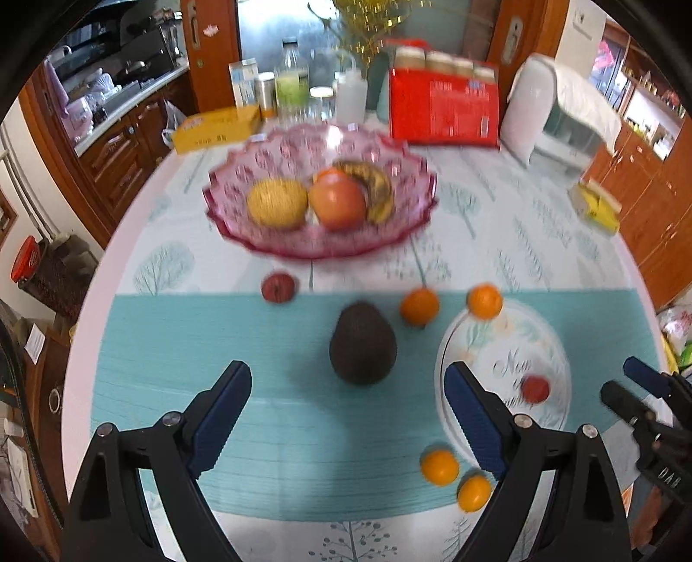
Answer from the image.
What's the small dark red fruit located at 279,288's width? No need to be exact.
4 centimeters.
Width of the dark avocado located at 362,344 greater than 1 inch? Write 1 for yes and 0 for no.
1
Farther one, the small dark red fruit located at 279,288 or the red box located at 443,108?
The red box.
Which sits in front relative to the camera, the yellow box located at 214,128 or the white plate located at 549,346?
The white plate.
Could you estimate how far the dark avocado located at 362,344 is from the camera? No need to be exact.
20 centimeters.
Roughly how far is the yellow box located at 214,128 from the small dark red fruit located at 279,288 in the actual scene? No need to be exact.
40 centimeters.
